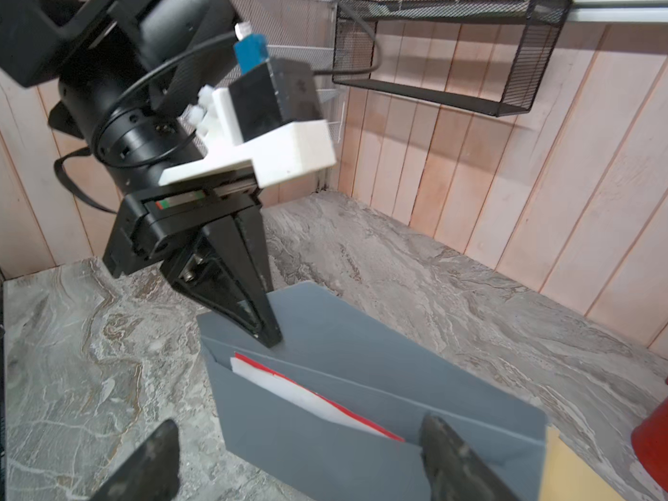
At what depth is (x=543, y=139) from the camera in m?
0.558

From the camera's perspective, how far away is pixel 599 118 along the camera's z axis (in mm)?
502

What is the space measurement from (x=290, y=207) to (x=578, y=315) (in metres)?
0.579

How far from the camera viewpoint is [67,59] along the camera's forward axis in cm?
16.3

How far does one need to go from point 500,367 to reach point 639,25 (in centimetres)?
44.4

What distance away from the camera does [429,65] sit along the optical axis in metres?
0.665

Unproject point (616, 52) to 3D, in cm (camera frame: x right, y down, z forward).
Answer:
(37.8, -24.9, 47.3)

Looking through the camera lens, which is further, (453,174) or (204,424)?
(453,174)

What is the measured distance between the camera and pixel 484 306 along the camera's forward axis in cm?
54.1

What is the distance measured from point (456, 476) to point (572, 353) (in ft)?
1.670

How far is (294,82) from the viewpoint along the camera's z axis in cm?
13.9

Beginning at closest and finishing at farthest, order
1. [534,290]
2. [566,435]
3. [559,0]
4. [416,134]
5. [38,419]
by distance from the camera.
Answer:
[38,419] → [566,435] → [559,0] → [534,290] → [416,134]

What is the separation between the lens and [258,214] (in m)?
0.187

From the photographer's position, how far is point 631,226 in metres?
0.506

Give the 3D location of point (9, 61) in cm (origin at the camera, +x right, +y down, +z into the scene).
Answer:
(-16.8, -9.1, 15.1)

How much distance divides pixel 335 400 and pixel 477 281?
48.6 cm

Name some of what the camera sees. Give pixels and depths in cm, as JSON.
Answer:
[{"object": "letter", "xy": [296, 391], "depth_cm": 19.2}, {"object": "table", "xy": [410, 279], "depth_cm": 58.1}, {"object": "grey envelope", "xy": [336, 349], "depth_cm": 18.1}]

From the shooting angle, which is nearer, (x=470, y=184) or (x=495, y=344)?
(x=495, y=344)
